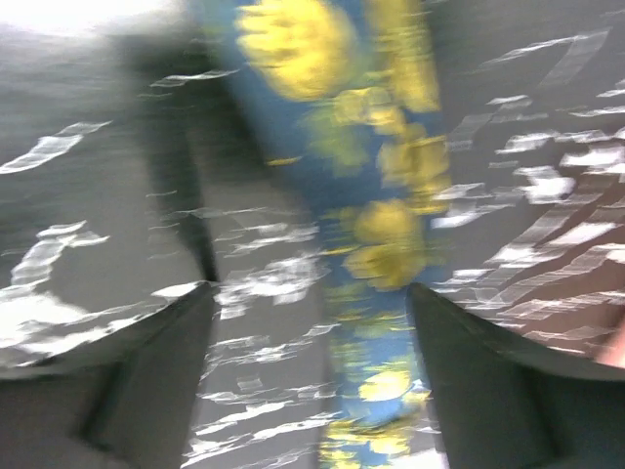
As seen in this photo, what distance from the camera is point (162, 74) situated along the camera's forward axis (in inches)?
3.91

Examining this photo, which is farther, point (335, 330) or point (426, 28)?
point (335, 330)

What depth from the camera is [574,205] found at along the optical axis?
6.06 inches

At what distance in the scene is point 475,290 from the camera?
0.182 m

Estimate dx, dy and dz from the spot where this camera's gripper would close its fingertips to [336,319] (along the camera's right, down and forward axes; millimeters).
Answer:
(11, 19, 33)

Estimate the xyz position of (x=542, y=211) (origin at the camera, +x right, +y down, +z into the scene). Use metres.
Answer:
(0.092, -0.011, 0.154)

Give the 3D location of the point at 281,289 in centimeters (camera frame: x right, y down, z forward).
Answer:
(-1.5, 2.2, 16.2)

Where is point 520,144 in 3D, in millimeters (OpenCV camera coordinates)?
(70, -32, 130)

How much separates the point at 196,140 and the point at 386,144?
57 mm

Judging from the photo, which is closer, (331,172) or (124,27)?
(124,27)

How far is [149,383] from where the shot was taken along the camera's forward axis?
0.087m

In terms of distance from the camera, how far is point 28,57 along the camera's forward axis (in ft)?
0.303

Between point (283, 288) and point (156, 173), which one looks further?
point (283, 288)

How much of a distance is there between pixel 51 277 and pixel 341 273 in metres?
0.108

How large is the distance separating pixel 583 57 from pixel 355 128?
0.071m

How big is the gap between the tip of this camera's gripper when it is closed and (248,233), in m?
0.033

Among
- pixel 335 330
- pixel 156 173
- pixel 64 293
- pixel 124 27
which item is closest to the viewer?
pixel 124 27

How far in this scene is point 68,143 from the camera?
108mm

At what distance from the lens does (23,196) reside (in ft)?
0.383

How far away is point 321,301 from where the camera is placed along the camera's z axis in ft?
0.560

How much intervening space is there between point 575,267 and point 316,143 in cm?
14.8

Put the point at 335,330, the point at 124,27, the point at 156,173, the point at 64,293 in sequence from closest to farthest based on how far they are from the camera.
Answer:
1. the point at 124,27
2. the point at 156,173
3. the point at 64,293
4. the point at 335,330

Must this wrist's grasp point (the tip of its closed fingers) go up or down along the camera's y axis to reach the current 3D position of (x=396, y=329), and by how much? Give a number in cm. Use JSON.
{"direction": "down", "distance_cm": 1.9}

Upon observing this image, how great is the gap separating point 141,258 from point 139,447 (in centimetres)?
7.4

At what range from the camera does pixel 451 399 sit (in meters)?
0.099

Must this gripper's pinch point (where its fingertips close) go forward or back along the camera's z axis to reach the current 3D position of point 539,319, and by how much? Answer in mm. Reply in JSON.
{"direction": "forward", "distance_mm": 60}
